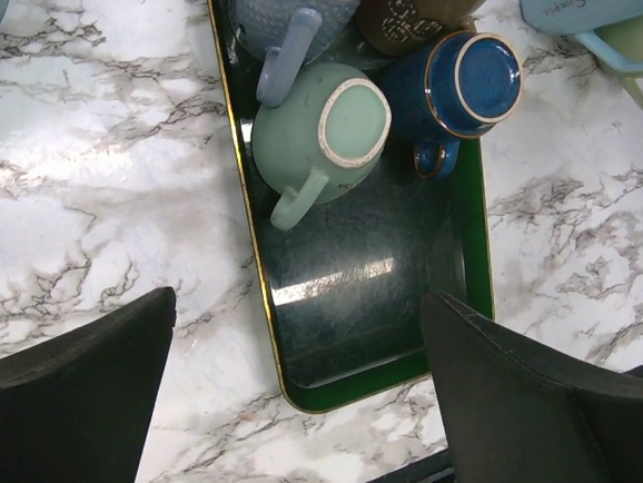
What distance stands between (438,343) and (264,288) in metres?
0.17

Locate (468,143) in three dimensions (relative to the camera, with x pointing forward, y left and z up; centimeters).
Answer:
(33.3, -11.2, 7.5)

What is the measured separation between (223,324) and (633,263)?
0.41 meters

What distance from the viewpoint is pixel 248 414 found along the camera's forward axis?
31.2cm

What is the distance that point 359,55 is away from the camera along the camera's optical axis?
30.8 centimetres

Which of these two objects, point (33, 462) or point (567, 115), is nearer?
point (33, 462)

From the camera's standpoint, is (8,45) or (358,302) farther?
(358,302)

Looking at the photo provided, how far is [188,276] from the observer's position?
0.28m

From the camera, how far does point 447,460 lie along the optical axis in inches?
15.32

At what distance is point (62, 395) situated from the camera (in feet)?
0.27

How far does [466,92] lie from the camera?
0.24 metres

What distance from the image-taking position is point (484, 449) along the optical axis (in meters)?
0.10

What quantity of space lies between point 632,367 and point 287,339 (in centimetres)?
39.2

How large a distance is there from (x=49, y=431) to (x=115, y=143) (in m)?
0.22

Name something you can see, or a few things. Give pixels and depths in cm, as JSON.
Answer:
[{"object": "dark blue mug", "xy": [463, 82], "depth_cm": 24.3}, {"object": "brown mug", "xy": [424, 5], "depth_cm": 25.2}, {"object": "dark green tray", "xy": [379, 338], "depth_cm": 34.1}, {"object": "grey-blue mug", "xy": [290, 5], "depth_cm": 21.3}, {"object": "mint mug", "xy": [324, 132], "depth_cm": 23.7}]

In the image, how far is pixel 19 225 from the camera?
0.805 ft

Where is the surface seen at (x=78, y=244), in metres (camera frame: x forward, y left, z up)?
(0.258, 0.146, -0.002)
